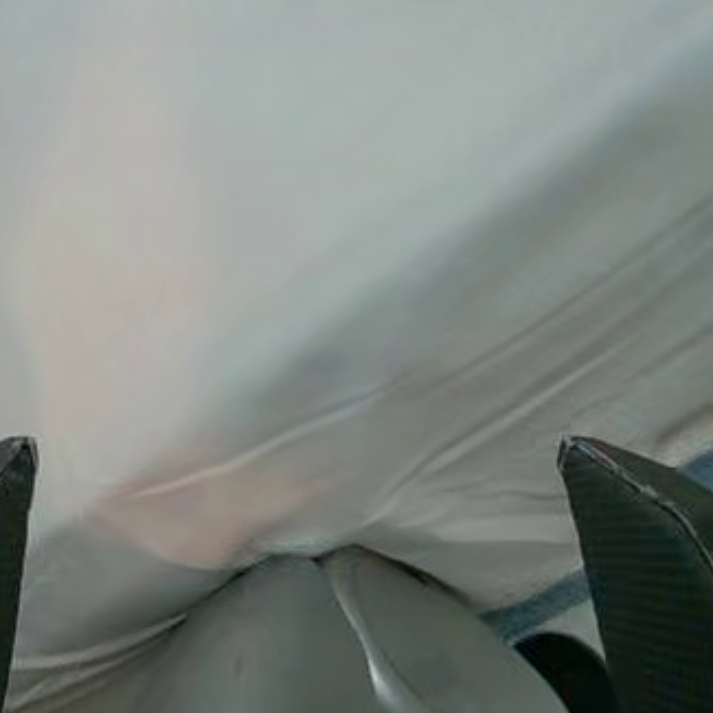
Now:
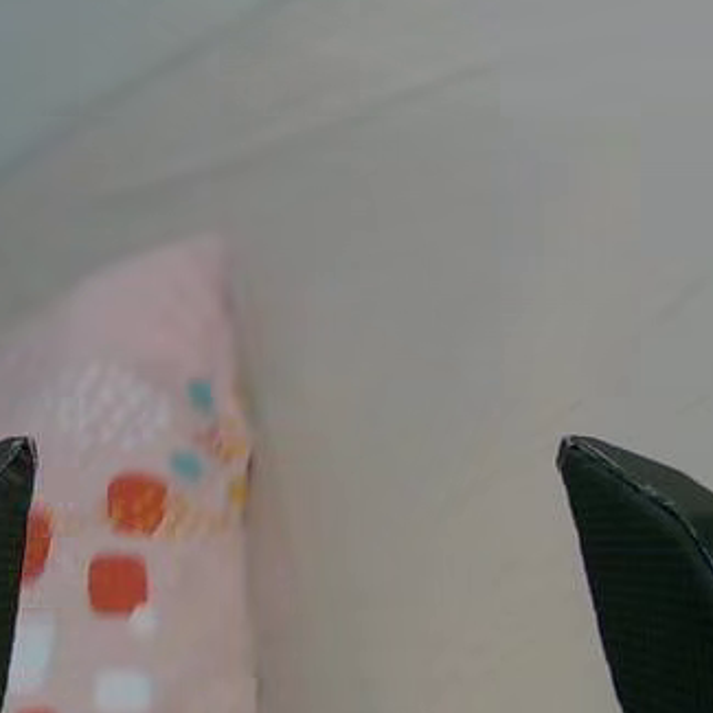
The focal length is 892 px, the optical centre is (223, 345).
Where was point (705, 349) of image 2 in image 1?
out of view
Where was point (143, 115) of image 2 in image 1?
out of view
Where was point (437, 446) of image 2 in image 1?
out of view
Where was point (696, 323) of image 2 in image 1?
out of view
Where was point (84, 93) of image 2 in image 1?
out of view
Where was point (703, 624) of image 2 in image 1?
on the gripper
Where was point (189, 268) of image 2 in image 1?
out of view
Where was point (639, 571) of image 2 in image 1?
on the gripper
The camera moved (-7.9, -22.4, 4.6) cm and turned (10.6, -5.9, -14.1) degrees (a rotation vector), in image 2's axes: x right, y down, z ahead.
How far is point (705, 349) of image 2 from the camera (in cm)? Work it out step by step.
Match in image 1: out of view, so can't triangulate
Estimated depth ≈ 35.8 cm
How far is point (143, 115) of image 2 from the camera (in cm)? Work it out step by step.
Match in image 1: out of view, so can't triangulate
Estimated depth ≈ 83.5 cm
